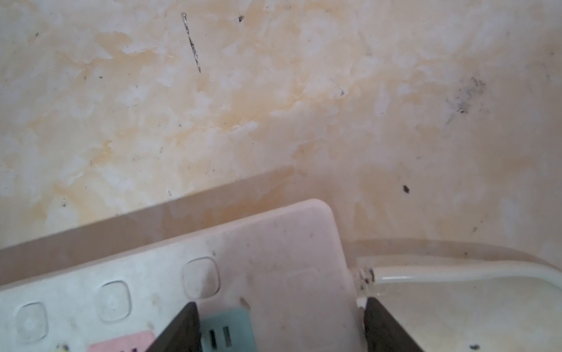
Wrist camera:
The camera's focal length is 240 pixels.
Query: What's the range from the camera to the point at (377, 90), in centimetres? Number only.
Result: 13.4
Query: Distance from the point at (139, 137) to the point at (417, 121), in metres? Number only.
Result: 0.164
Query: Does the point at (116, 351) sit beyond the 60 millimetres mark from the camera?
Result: Yes
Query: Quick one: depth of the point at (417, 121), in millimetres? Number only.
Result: 130
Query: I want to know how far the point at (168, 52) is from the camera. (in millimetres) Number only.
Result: 154
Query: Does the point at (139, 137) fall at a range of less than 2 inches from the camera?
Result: No
